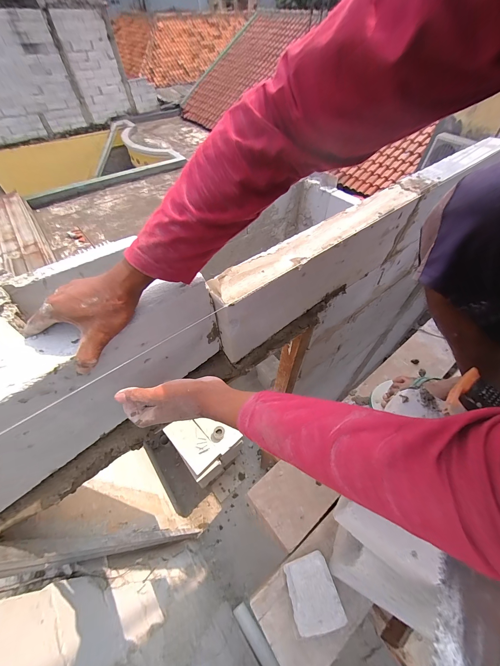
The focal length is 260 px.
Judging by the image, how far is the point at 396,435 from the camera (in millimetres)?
202

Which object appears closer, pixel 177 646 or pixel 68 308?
pixel 68 308

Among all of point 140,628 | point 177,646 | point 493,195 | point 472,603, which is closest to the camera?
point 472,603

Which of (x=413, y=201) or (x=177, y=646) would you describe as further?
(x=177, y=646)

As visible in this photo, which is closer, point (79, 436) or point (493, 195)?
point (493, 195)

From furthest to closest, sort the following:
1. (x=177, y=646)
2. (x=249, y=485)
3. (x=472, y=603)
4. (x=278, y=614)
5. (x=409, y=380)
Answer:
(x=249, y=485)
(x=177, y=646)
(x=409, y=380)
(x=278, y=614)
(x=472, y=603)

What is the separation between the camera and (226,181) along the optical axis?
0.259 m

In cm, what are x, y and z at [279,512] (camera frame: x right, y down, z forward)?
(5.3, 32.2, 45.8)

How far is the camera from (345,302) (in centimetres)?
78.2

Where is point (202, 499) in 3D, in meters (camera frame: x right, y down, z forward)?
(-0.386, 1.363, 2.084)

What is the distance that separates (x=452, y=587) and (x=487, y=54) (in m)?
0.403

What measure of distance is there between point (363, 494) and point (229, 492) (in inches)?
90.68

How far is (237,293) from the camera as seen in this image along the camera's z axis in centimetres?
42.4

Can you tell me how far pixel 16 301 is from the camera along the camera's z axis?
1.006 m

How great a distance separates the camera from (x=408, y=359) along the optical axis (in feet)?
2.148

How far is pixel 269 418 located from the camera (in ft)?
0.900

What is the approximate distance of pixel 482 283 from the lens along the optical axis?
30.2cm

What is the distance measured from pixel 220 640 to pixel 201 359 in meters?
1.602

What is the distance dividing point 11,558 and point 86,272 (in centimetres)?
99.2

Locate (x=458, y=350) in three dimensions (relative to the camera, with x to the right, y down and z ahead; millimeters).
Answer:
(338, 28, 414)

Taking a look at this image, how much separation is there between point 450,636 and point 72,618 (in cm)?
66.5

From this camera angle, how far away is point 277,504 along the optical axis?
0.468 metres

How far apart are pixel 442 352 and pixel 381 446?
0.612 meters
